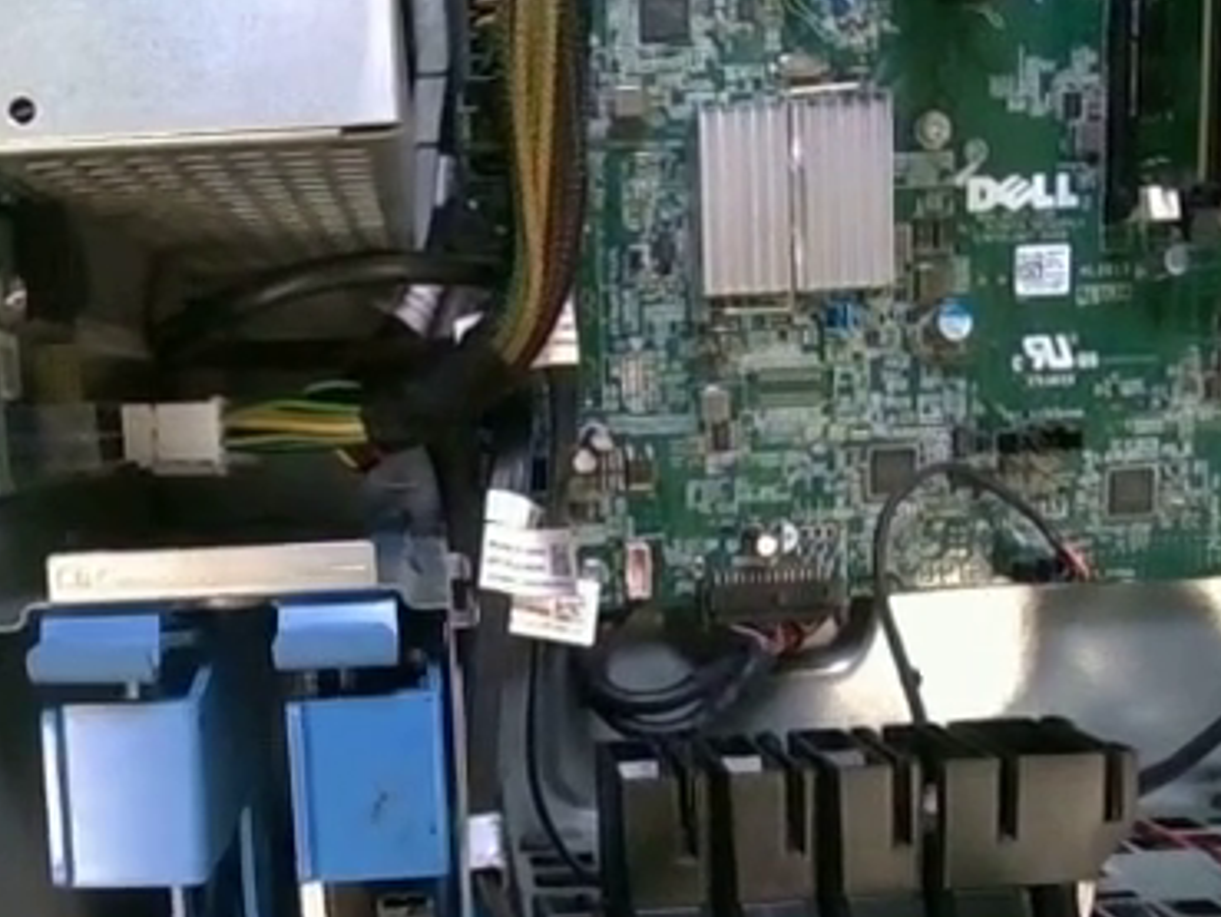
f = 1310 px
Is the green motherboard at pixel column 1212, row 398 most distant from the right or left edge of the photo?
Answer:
left
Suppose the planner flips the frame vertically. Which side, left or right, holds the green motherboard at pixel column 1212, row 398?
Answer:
right
